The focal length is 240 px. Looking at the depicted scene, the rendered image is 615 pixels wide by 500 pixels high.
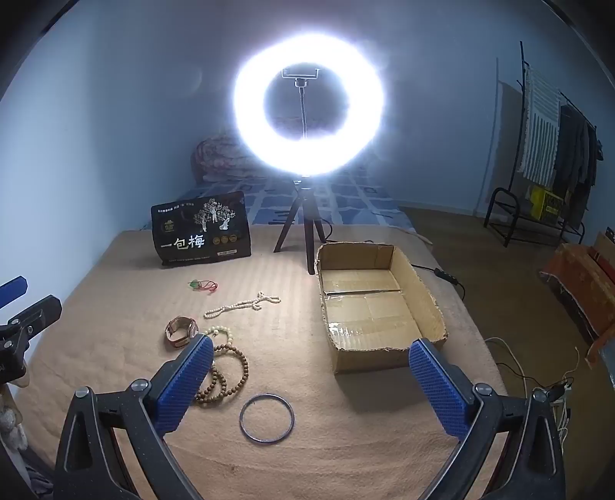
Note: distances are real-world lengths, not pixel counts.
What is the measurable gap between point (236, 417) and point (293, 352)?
13.1 cm

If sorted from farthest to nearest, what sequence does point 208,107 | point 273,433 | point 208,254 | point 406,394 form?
point 208,107, point 208,254, point 406,394, point 273,433

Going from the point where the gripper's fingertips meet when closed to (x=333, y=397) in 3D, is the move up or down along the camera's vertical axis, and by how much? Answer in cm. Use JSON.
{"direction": "down", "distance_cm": 13.6}

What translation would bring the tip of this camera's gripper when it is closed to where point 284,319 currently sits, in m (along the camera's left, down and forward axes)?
(0.044, 0.052, 0.263)

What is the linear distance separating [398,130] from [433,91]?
1.513ft

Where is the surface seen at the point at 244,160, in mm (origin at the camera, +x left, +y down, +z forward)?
(338, -557, 1110)

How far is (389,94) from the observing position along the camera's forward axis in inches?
50.28

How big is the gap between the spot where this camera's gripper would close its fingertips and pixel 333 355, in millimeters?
190

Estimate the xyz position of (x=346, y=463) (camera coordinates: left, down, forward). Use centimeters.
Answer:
(-4.3, 22.8, 20.3)

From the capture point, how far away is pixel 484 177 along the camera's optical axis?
61.03 inches

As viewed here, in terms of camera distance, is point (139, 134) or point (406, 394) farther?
point (139, 134)

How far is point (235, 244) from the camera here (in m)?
0.525

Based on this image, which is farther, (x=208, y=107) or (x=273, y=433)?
(x=208, y=107)

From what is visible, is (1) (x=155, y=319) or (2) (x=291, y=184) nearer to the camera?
(1) (x=155, y=319)

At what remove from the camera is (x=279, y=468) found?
0.197 m

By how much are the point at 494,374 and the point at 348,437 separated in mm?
273

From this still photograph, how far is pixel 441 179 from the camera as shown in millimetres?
1630

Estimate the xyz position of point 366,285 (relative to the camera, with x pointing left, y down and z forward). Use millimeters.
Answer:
(-112, 37, 459)

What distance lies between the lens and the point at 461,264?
1135mm

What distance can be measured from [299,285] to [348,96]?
37.3cm

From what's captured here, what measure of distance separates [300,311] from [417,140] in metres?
1.696

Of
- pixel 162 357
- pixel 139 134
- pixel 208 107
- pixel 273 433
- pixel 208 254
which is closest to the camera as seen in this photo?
pixel 273 433

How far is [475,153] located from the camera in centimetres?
144.4

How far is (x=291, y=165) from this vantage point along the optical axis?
427 mm

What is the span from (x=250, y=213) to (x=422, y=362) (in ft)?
2.559

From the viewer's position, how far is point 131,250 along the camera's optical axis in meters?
0.563

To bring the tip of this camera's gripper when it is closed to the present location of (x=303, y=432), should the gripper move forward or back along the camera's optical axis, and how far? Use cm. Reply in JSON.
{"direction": "forward", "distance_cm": 10.9}
